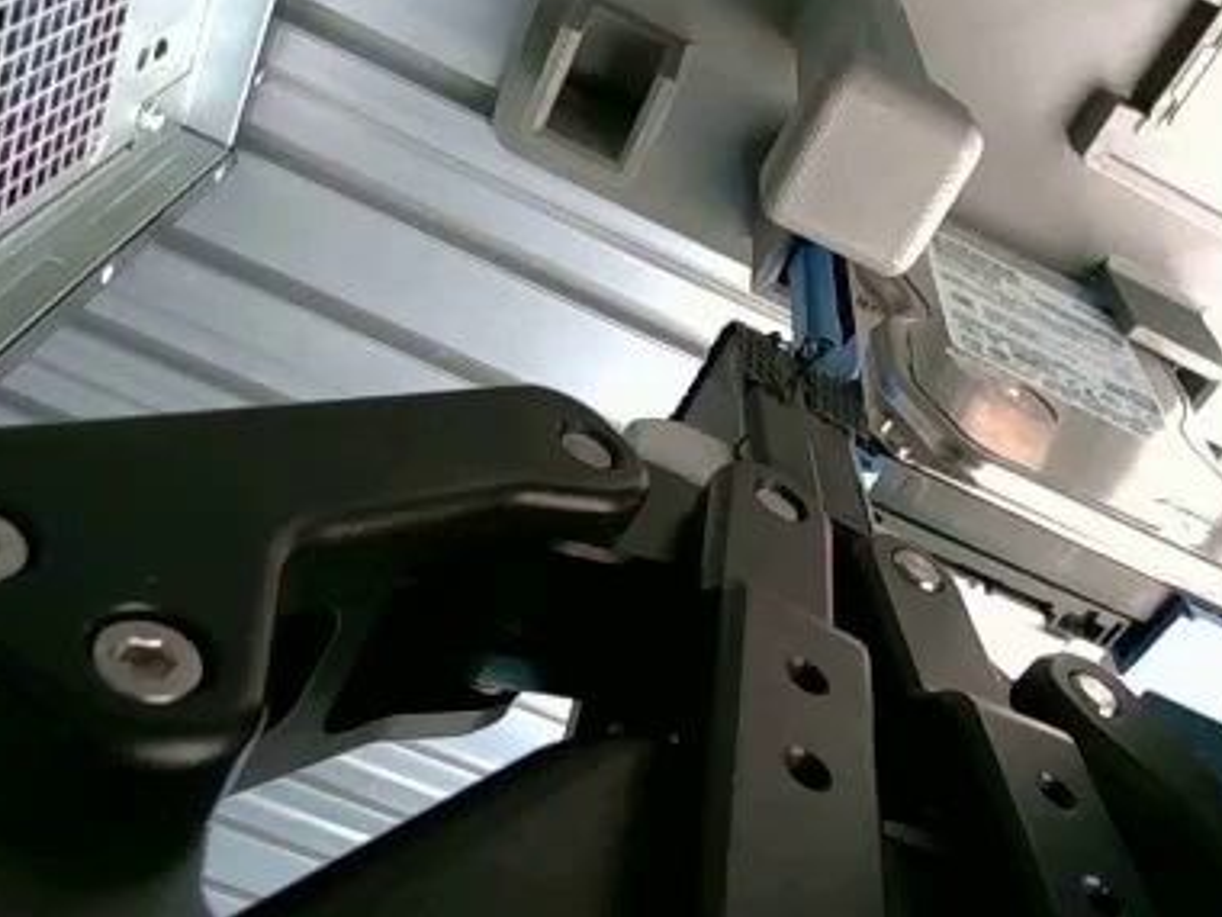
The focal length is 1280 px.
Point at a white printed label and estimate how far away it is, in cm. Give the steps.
Pixel: (1011, 320)
Opposite edges: (936, 282), (1148, 388)
Size in pixels = sqrt((1148 - 936)^2 + (388 - 282)^2) = 237 px
Actual size: about 5.8 cm
Depth = focal length * actual size / size in pixels = 1280 * 5.8 / 237 = 31.3 cm
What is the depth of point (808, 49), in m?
0.290
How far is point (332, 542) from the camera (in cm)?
8.9
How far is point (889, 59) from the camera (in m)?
0.211
